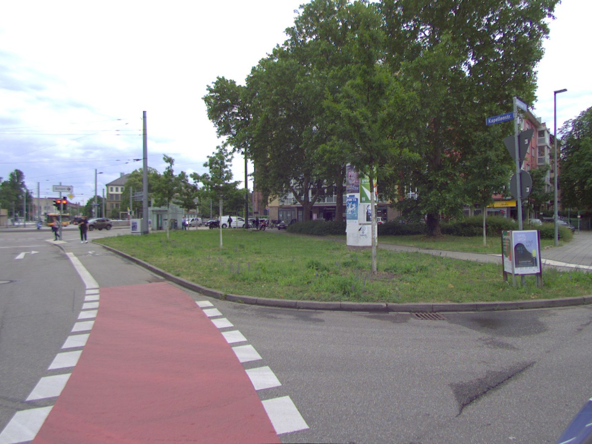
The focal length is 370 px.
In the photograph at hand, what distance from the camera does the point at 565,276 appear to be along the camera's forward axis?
8.59 meters

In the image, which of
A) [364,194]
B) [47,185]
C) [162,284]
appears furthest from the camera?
[47,185]

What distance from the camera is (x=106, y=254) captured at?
55.5ft

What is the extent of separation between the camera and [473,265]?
11.0 meters

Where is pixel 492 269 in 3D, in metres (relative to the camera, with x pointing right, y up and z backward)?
(5.45, -1.28, -10.04)

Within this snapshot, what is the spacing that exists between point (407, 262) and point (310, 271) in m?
3.73

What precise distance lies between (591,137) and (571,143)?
20.9ft

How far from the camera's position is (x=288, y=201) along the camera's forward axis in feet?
187

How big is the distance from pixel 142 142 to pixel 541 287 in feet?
101

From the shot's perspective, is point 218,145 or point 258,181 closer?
point 218,145

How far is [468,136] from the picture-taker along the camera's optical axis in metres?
23.2

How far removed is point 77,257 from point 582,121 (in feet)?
194

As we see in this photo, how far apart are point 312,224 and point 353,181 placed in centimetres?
1881

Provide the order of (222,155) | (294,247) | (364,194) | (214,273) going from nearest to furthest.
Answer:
1. (214,273)
2. (364,194)
3. (222,155)
4. (294,247)

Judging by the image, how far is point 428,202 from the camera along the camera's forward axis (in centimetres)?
2141

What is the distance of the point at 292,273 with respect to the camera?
9.06m

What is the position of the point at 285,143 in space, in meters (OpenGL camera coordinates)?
(-0.84, 6.09, -29.68)

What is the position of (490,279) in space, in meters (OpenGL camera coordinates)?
(4.35, -1.24, -8.12)

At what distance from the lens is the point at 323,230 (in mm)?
31602

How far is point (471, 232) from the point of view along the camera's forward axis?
26.9 metres

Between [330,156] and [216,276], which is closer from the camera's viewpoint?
[216,276]

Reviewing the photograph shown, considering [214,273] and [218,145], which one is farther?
[218,145]

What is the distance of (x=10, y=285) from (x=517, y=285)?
11.0m
